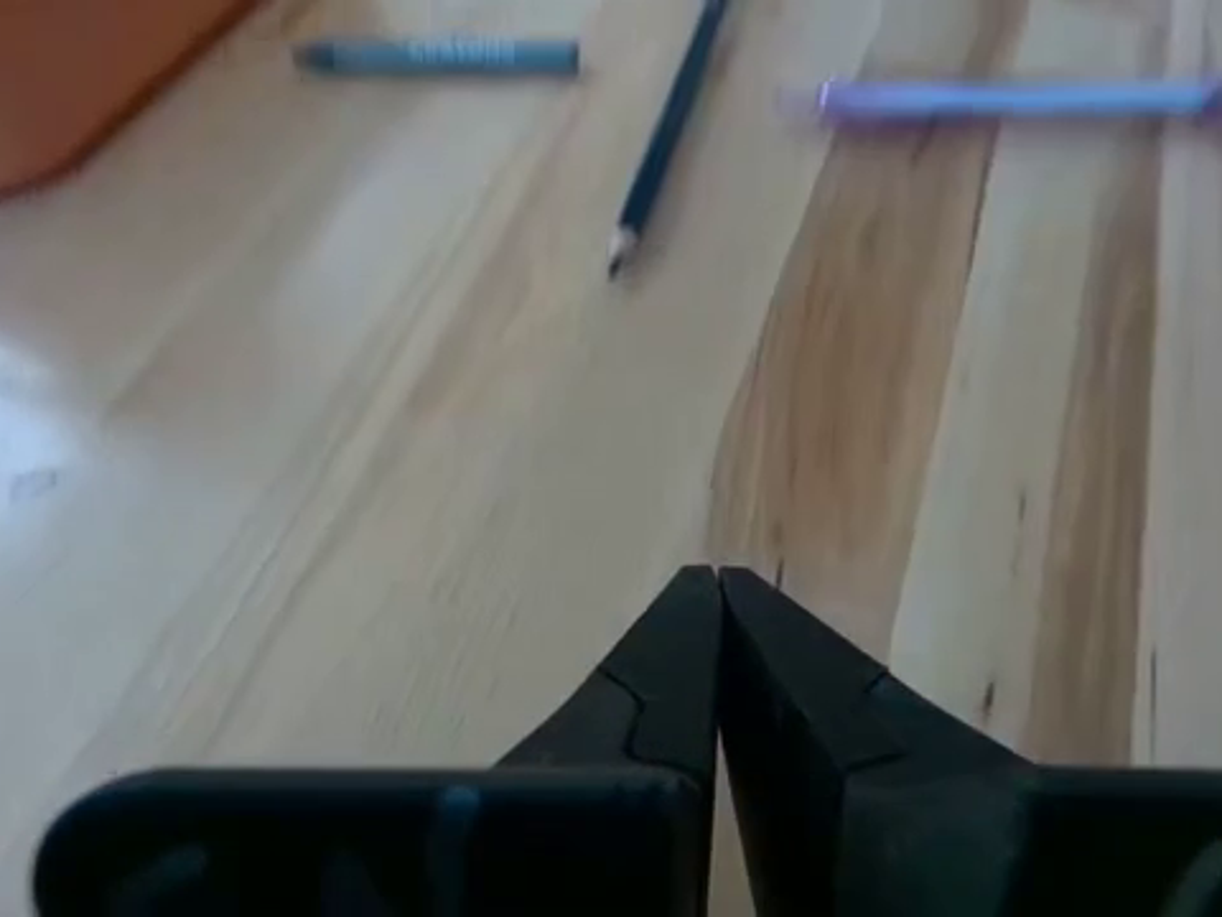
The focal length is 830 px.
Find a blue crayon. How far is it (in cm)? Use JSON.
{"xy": [337, 54], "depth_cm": 25.2}
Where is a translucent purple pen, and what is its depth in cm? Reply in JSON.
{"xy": [869, 103], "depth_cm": 23.7}
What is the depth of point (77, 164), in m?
0.23
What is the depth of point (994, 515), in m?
0.17
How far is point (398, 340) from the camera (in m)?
0.19
